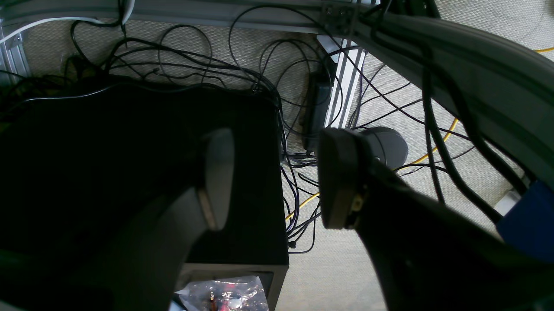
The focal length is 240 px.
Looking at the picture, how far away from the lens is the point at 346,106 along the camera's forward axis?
0.661 m

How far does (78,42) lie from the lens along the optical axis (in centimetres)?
55.6

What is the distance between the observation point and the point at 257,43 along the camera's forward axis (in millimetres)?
575

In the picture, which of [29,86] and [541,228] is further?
[29,86]

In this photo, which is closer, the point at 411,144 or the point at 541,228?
the point at 541,228

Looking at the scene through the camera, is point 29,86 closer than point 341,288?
Yes

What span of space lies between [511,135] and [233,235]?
0.891 ft

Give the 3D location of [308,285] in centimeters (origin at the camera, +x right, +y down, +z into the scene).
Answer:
(14.5, 69.7, 127.8)

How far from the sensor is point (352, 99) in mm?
660

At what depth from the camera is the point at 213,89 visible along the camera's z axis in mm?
616

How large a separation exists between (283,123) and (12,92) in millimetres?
695

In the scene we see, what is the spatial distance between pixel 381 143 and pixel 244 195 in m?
0.563

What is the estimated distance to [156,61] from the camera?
58.6 cm

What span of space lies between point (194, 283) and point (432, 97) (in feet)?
1.072

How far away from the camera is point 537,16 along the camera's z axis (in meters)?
0.600

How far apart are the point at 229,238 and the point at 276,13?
45.9 centimetres

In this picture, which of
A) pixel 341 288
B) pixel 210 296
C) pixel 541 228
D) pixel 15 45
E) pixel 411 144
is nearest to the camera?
pixel 541 228

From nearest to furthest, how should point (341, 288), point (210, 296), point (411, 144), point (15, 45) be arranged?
1. point (210, 296)
2. point (15, 45)
3. point (411, 144)
4. point (341, 288)

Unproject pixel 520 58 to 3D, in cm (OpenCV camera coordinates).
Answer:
(18.1, -7.6, 17.4)

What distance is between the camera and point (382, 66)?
652 millimetres

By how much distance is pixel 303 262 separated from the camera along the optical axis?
1.154 metres

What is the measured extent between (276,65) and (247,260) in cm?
49.8

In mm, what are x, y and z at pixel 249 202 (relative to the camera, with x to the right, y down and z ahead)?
(-44, 61, 320)
